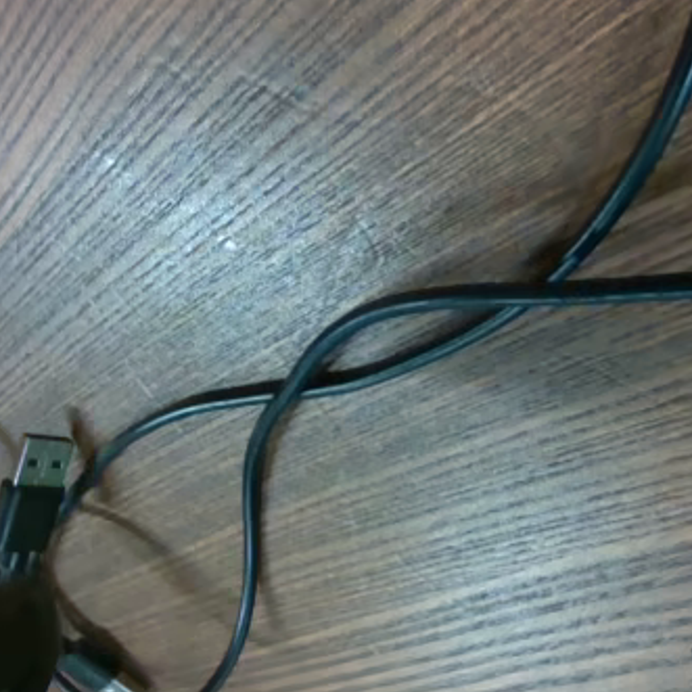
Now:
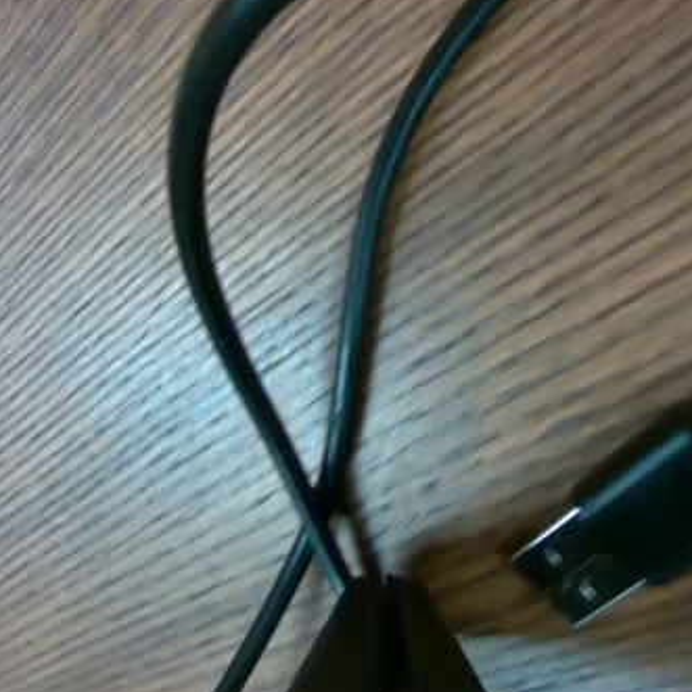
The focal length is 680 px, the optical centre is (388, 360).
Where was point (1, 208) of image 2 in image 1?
out of view
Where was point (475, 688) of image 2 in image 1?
on the gripper
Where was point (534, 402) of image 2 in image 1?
out of view
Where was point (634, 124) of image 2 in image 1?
out of view
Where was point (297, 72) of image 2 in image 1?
out of view
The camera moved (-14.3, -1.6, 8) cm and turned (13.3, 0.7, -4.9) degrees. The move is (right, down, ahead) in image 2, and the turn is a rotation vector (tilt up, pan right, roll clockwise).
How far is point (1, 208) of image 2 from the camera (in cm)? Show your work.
In image 1: out of view, so can't triangulate
Depth ≈ 11.8 cm
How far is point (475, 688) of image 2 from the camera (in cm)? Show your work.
In image 1: it moves with the camera, so can't triangulate
Depth ≈ 6.3 cm
